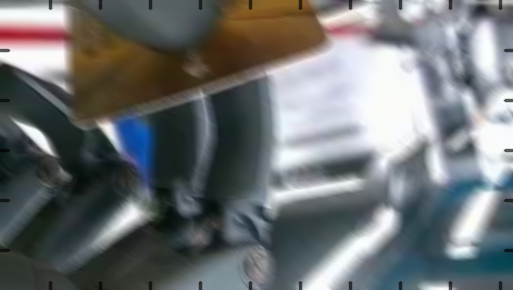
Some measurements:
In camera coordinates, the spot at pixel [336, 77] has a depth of 557 centimeters.
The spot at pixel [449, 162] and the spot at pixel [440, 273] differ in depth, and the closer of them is the spot at pixel [440, 273].
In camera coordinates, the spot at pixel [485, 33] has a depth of 180 centimeters.
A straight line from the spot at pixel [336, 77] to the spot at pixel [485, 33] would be 379 centimeters long.
